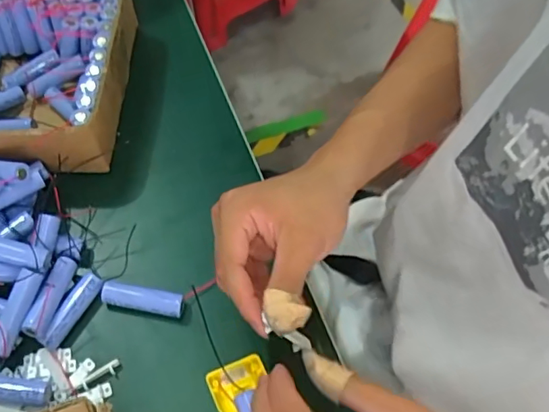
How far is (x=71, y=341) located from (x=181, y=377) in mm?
93

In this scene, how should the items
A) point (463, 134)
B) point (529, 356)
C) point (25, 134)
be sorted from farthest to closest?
point (25, 134)
point (463, 134)
point (529, 356)

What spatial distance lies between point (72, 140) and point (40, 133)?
27mm

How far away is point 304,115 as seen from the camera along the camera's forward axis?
1.48m

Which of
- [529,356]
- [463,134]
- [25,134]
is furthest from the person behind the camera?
[25,134]

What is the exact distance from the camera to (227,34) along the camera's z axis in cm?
156.2

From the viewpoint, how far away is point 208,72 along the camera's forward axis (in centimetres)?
58.1

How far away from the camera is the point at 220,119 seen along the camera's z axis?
0.54 m

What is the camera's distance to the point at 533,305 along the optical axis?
0.32 m

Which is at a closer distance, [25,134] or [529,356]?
[529,356]

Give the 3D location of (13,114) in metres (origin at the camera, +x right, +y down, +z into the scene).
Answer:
(-0.266, -0.094, 0.491)

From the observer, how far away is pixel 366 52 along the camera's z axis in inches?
64.21

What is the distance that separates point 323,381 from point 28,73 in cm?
41.6

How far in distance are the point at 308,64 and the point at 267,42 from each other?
155mm

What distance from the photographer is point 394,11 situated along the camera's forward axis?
173.9 cm

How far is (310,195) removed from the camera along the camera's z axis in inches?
13.66

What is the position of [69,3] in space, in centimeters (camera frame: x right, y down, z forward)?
(-20.9, -20.6, 49.1)

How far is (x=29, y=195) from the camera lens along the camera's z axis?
432 mm

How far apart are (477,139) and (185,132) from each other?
10.89 inches

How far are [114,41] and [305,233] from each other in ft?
0.88

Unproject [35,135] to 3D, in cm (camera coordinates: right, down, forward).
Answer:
(-20.1, -5.9, 40.7)

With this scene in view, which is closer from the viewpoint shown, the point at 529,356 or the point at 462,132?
the point at 529,356
